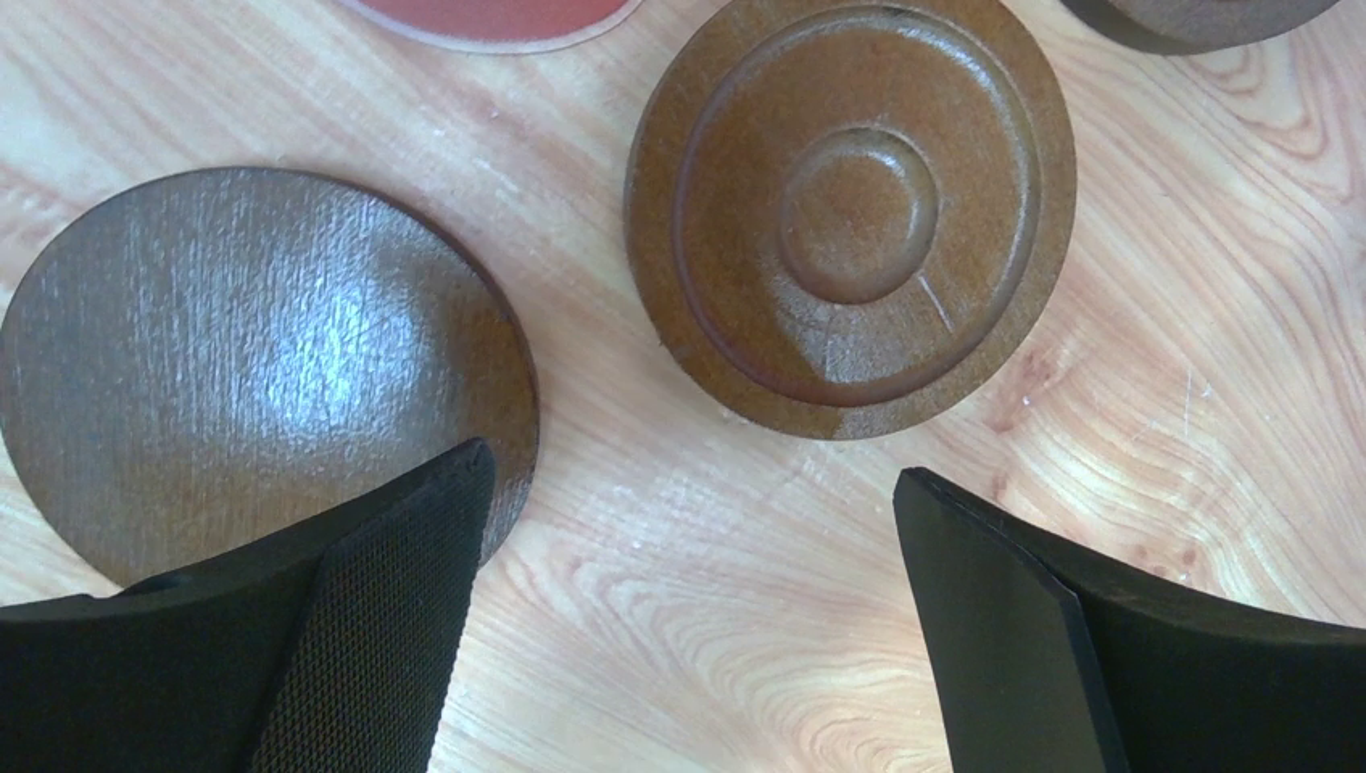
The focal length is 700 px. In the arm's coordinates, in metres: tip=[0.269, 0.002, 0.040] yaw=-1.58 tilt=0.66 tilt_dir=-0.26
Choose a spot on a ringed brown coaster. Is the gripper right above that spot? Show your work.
Ringed brown coaster: at (851, 184)
Spot straight below the gripper: (670, 435)
Error right in the image ≈ 0.041 m
Error up in the image ≈ 0.062 m
Image right, in the arm's axes = (cos(yaw), sin(yaw)) = (cos(-1.58), sin(-1.58)) = (-0.009, -1.000)
Image up, in the arm's axes = (-sin(yaw), cos(yaw)) = (1.000, -0.009)
Move = error right · image right + error up · image up = 0.041 · (-0.009, -1.000) + 0.062 · (1.000, -0.009) = (0.062, -0.042) m
New position = tip + move = (0.269, 0.002) + (0.062, -0.042) = (0.331, -0.040) m
Length of the move = √(0.062² + (-0.042)²) = 0.075 m
Lined up (within 0.02 m)? 0.075 ≥ 0.02, so no
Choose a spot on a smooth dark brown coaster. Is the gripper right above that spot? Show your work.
Smooth dark brown coaster: at (1154, 36)
Spot straight below the gripper: (670, 435)
Error right in the image ≈ 0.115 m
Error up in the image ≈ 0.099 m
Image right, in the arm's axes = (cos(yaw), sin(yaw)) = (cos(-1.58), sin(-1.58)) = (-0.009, -1.000)
Image up, in the arm's axes = (-sin(yaw), cos(yaw)) = (1.000, -0.009)
Move = error right · image right + error up · image up = 0.115 · (-0.009, -1.000) + 0.099 · (1.000, -0.009) = (0.098, -0.116) m
New position = tip + move = (0.269, 0.002) + (0.098, -0.116) = (0.367, -0.114) m
Length of the move = √(0.098² + (-0.116)²) = 0.152 m
Lined up (within 0.02 m)? 0.152 ≥ 0.02, so no
